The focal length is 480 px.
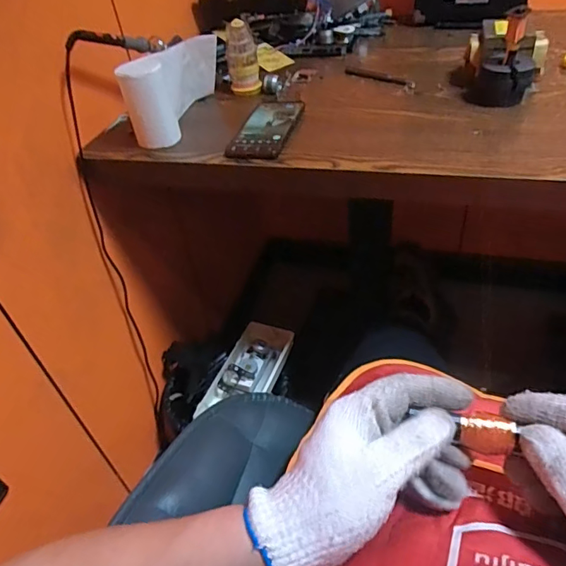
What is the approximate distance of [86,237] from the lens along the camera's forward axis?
2.314 feet

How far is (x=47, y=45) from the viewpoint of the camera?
1.912ft

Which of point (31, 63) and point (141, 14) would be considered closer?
point (31, 63)

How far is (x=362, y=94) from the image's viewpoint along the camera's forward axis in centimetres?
71.9

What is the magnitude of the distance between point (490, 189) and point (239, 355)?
2.515 ft

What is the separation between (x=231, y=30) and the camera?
27.34 inches

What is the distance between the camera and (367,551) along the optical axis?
0.306 m

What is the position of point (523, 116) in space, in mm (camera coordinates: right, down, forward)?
(317, -219, 629)

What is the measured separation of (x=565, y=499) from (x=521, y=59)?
573 mm

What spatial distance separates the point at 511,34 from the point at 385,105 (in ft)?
0.572

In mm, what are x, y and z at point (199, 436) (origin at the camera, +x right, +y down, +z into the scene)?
(-91, 167, 523)

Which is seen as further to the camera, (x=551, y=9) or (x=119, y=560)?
(x=551, y=9)

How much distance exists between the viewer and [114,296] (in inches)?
31.27

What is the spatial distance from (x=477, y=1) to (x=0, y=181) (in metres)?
0.845

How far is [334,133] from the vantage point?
2.081ft

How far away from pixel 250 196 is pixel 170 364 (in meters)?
0.492

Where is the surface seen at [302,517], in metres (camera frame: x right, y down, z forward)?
(0.012, 0.140, 0.286)

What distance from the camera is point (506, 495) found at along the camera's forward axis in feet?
1.081

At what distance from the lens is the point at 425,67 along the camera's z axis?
0.763 m

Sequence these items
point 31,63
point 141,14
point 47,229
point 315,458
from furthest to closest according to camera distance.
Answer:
point 141,14 > point 47,229 > point 31,63 > point 315,458

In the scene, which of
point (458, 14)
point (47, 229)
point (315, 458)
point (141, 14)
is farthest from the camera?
point (458, 14)

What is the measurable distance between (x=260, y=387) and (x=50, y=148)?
1.829 ft
